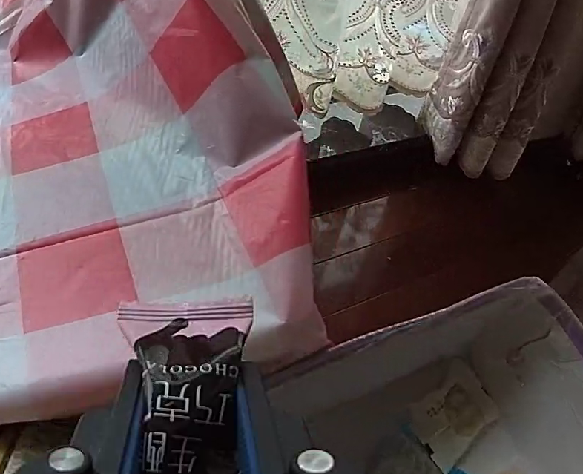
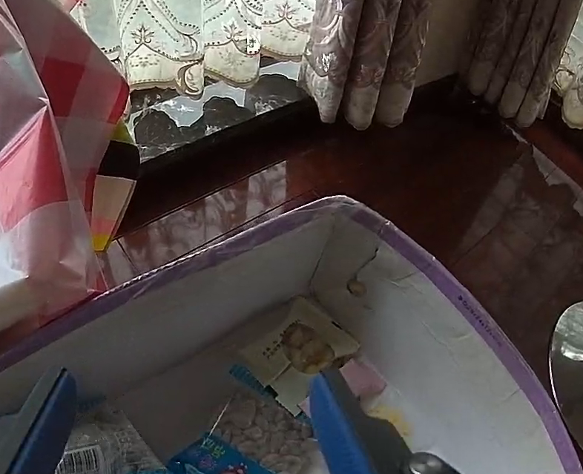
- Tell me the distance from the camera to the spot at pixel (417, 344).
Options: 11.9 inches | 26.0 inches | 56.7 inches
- 11.9 inches
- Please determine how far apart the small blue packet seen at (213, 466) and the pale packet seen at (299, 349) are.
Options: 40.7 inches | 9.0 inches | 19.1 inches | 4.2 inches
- 4.2 inches
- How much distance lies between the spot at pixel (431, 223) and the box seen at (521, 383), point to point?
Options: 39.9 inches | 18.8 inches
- 39.9 inches
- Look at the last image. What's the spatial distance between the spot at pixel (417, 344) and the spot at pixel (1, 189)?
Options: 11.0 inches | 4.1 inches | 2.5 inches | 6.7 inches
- 11.0 inches
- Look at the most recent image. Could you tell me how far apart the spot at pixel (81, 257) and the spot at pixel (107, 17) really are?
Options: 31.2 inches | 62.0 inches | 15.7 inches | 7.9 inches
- 31.2 inches
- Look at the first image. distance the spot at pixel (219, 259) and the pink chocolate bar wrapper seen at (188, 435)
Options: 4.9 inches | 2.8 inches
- 4.9 inches
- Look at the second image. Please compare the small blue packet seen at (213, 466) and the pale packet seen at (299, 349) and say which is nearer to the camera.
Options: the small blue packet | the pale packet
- the small blue packet
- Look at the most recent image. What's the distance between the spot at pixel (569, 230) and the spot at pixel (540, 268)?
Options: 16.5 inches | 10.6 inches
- 10.6 inches
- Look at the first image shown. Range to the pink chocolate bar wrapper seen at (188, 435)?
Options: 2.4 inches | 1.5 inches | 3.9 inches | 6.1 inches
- 3.9 inches
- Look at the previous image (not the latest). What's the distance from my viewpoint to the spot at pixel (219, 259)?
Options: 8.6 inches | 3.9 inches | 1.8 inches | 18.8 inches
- 8.6 inches
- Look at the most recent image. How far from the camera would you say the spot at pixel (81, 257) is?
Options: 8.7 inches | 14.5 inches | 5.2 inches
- 8.7 inches
